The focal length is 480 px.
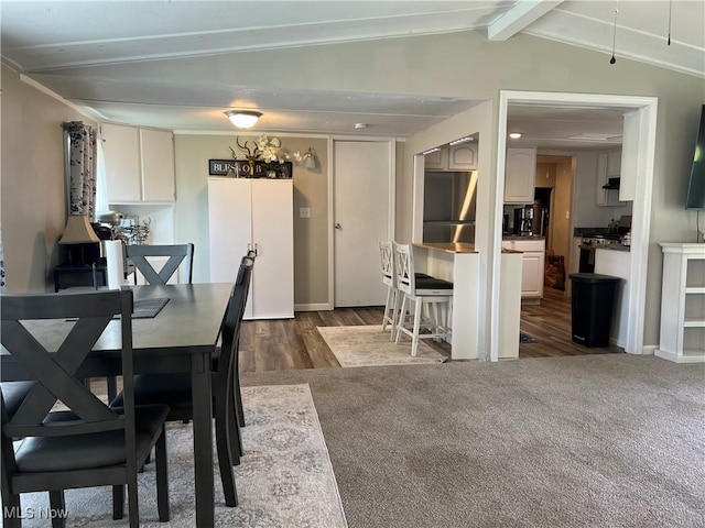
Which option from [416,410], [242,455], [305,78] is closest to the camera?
[242,455]

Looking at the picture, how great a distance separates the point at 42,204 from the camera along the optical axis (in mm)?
3307

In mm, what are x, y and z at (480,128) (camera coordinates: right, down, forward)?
(1049, -1112, 3887)

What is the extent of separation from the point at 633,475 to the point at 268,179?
13.9 feet

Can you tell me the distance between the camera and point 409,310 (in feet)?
17.6

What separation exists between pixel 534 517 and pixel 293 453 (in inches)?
44.2

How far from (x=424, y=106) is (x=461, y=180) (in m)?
2.17

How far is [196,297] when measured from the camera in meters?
2.48

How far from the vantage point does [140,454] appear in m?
1.50

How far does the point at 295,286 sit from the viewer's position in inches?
231

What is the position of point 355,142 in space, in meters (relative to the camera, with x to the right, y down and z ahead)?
(0.03, -1.50, 5.88)

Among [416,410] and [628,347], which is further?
[628,347]

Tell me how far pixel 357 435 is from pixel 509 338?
1.95m

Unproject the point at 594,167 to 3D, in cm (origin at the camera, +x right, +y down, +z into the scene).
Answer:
(361, -144, 709)

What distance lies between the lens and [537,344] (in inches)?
178

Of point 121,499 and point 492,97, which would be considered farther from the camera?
point 492,97

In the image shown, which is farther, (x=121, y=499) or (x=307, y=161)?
(x=307, y=161)

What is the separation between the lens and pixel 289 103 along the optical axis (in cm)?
394

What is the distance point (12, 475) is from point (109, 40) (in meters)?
2.44

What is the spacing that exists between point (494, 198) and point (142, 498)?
306 cm

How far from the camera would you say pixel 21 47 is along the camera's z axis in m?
2.71

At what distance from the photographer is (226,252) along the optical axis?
17.2ft

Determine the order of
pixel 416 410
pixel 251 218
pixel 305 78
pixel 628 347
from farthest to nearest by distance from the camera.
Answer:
pixel 251 218
pixel 628 347
pixel 305 78
pixel 416 410
